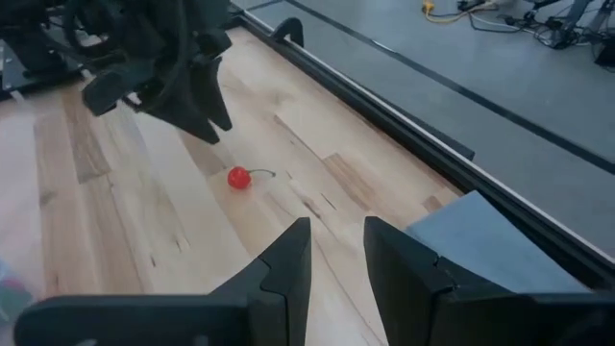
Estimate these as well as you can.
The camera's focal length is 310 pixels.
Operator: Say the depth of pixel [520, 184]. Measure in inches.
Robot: 55in.
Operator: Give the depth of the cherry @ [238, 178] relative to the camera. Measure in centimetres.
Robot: 35cm.
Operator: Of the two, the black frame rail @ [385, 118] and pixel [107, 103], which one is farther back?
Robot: The black frame rail @ [385, 118].
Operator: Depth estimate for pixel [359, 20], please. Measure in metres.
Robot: 2.71m.
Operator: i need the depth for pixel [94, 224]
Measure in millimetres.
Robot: 338mm.
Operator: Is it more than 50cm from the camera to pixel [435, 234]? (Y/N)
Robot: N.
